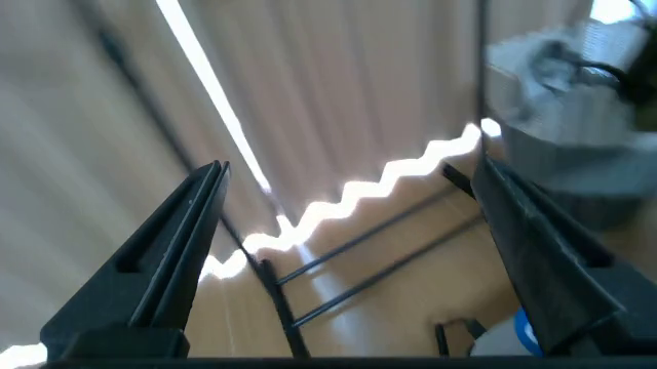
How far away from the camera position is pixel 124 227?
101.7 cm

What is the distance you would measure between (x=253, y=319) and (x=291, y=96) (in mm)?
663

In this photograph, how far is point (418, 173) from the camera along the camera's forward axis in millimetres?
1267

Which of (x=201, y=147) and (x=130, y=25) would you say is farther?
(x=201, y=147)

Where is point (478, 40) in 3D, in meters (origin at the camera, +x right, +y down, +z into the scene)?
(0.502, -0.470, 1.065)

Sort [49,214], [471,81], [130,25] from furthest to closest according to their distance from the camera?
[471,81] > [49,214] > [130,25]

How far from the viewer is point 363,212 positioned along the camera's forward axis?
1197 millimetres

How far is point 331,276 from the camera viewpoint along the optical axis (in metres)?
1.040

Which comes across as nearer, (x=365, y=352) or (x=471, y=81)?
(x=365, y=352)

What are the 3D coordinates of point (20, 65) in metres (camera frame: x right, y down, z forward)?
(-0.654, -0.261, 0.716)

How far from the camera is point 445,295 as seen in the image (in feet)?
2.969

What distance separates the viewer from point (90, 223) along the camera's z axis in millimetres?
975

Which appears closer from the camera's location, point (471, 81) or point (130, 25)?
point (130, 25)

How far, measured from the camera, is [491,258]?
0.939m

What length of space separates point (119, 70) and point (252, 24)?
0.331m

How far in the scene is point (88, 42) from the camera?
721 millimetres

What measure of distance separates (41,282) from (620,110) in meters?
1.582

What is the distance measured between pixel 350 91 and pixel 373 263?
0.535m

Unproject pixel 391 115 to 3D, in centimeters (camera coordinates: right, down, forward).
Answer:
(22.8, -23.6, 111.5)

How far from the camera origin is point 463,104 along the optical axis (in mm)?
1191

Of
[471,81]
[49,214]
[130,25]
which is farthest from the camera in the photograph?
[471,81]

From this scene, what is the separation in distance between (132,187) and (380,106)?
78.7 centimetres

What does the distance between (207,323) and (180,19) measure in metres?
0.839
